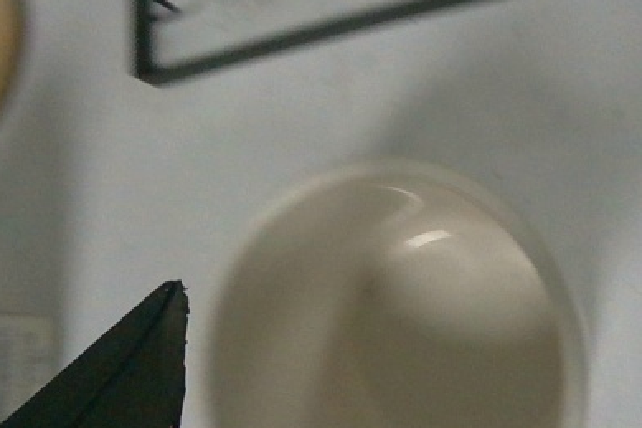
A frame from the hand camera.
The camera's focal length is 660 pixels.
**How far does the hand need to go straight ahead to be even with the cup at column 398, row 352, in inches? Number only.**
3.4

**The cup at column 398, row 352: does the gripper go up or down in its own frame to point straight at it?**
down

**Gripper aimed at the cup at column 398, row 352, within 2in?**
nope

